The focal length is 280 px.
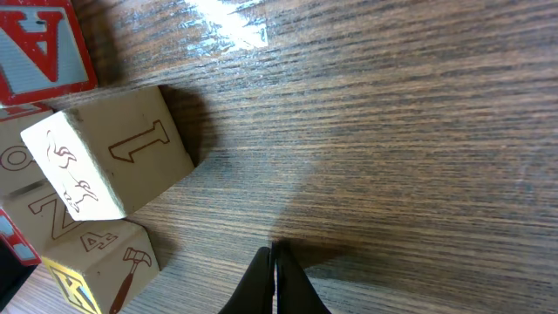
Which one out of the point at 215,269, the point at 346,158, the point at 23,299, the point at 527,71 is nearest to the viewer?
the point at 527,71

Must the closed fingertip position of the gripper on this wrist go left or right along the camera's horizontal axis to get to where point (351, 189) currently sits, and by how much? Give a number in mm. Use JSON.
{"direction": "right", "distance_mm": 20}

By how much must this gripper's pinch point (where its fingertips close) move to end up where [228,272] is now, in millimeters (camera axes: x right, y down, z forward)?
(-19, 12, 19)

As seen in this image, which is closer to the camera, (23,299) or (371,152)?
(371,152)

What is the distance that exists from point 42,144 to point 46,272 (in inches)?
8.53

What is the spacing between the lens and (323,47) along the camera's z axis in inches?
2.47

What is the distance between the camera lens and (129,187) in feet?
0.244

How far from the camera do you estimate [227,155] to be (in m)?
0.088

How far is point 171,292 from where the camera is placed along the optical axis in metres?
0.144

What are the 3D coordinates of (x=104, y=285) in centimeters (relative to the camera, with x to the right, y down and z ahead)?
(-6.8, 5.1, 11.1)

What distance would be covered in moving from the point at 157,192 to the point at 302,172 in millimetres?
42

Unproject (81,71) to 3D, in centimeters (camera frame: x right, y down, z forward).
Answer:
(-6.5, -2.9, 9.4)

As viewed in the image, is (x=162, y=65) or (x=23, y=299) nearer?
(x=162, y=65)

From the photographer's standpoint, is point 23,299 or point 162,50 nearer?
point 162,50

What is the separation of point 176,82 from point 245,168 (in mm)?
33

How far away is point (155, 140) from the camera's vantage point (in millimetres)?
83

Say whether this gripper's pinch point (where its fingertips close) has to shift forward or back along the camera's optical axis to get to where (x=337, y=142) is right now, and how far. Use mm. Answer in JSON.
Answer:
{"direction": "back", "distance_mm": 24}

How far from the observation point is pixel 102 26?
0.290 feet

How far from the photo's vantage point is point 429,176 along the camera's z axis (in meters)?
0.064

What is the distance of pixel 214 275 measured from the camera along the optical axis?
120mm

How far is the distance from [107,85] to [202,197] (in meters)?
0.052

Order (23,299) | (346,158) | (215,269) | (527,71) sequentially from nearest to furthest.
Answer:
1. (527,71)
2. (346,158)
3. (215,269)
4. (23,299)

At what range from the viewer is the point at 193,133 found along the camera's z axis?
90 millimetres

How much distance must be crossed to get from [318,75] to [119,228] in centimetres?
11.3

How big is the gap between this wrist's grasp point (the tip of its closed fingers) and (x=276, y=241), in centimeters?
0.7

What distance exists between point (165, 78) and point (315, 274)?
0.078 metres

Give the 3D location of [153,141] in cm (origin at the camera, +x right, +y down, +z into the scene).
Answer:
(-3.6, -0.4, 8.2)
